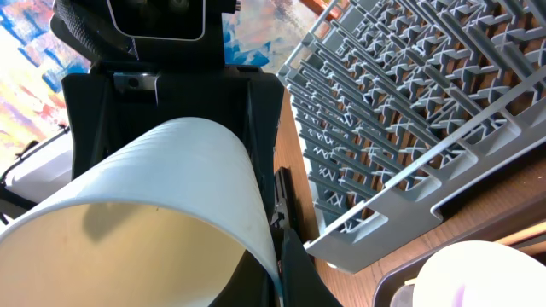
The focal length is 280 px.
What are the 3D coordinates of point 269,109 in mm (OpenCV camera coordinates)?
(-1, -23, 147)

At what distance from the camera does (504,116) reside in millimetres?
232

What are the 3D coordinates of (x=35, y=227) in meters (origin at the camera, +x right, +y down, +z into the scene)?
(-0.065, 0.021, 0.075)

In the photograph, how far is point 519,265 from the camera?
0.742 feet

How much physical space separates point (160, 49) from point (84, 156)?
0.07 meters

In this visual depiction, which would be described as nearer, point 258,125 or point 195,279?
point 195,279

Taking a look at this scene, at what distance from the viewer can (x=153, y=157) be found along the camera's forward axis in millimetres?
78

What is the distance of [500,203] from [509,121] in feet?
0.31

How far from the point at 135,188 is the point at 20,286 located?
50 mm

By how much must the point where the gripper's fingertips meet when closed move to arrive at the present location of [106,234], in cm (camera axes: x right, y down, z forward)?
(-6.2, -0.4, 0.9)

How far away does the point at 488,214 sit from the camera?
285mm

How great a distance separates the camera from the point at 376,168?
425 millimetres

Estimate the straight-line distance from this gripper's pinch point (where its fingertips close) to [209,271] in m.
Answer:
0.04

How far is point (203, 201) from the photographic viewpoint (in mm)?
67

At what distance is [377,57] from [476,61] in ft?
0.64

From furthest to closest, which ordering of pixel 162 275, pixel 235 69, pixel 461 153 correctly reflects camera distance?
pixel 461 153, pixel 235 69, pixel 162 275

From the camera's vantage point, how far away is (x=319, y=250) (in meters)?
0.36

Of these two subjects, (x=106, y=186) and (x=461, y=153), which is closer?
(x=106, y=186)

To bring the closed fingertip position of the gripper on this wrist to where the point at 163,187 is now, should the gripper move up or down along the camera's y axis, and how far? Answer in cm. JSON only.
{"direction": "up", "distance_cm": 2.7}

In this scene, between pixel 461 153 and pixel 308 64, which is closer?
pixel 461 153

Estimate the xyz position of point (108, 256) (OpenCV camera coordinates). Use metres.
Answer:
(-0.061, 0.039, 0.104)

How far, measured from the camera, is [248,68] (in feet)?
0.56

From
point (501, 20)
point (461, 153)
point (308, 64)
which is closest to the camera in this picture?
point (461, 153)

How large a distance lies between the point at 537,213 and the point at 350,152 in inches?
10.41

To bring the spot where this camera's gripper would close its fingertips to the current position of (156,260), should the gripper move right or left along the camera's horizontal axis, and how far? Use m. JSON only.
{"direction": "left", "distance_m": 0.048}

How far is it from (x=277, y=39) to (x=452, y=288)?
2.437 ft

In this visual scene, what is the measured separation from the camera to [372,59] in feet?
1.71
